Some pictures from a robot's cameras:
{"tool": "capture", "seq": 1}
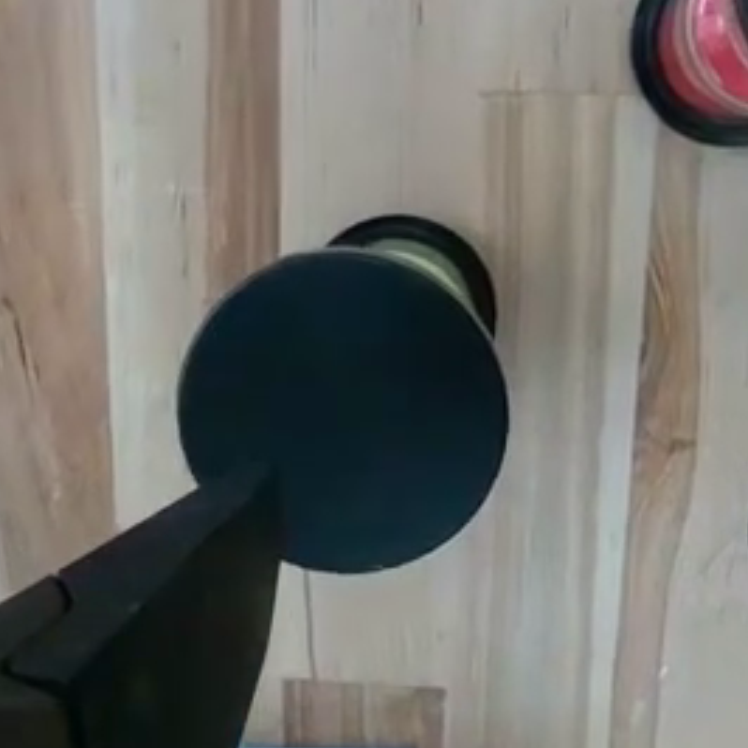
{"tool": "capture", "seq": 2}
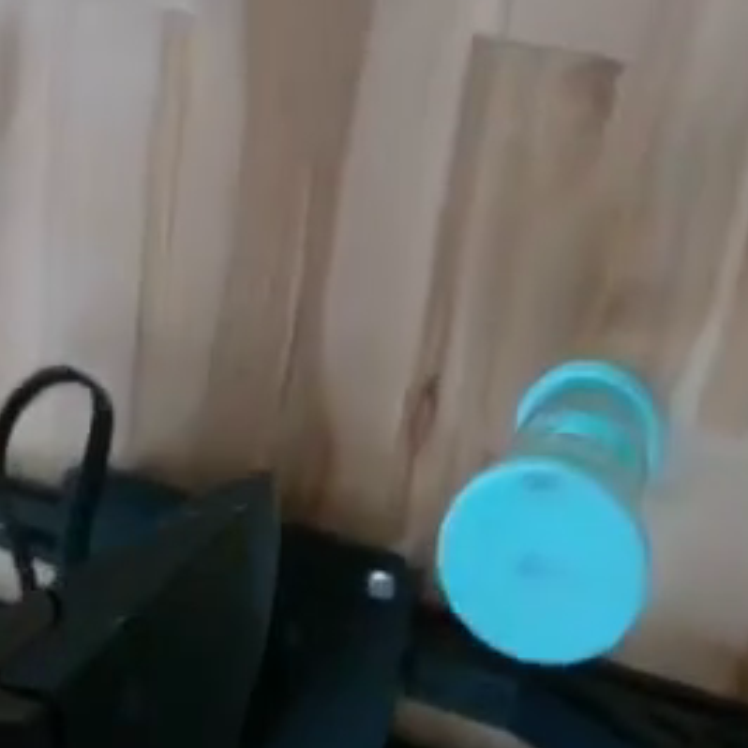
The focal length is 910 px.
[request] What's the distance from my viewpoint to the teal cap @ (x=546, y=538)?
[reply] 18 centimetres
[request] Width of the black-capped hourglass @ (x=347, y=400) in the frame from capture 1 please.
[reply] 5 centimetres
